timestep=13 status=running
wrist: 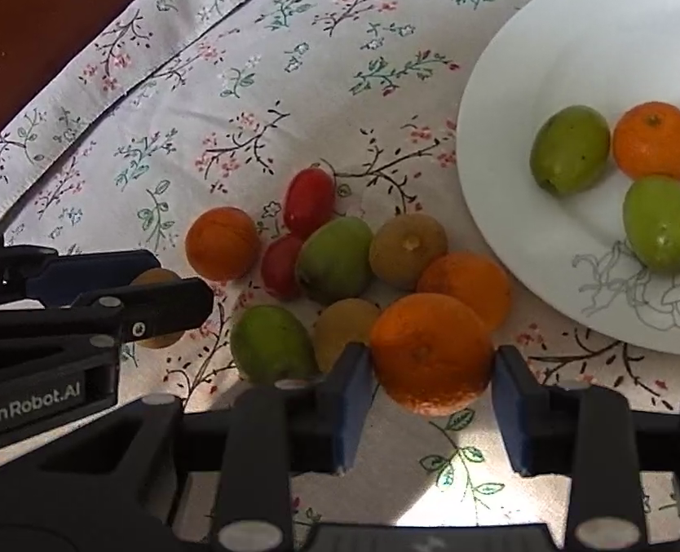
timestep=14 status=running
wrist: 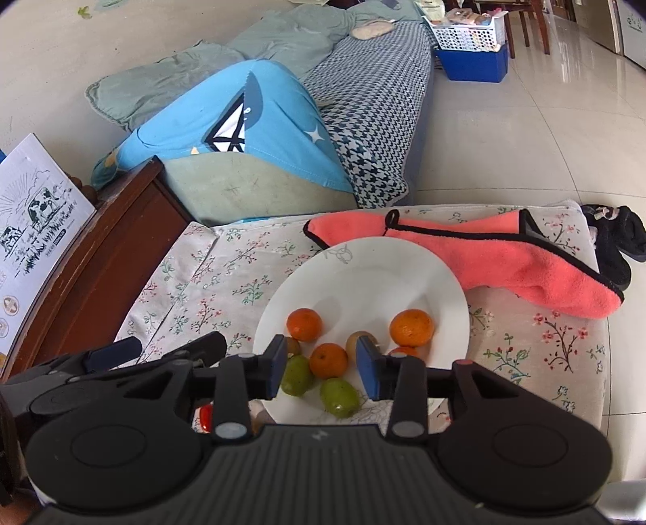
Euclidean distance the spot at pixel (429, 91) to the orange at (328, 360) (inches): 50.7
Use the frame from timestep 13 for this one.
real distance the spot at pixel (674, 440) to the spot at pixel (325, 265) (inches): 6.0
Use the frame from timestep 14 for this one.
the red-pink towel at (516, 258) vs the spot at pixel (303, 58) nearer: red-pink towel at (516, 258)
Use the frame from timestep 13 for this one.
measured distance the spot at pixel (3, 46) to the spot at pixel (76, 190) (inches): 4.7
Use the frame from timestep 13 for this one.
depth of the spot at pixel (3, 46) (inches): 13.8
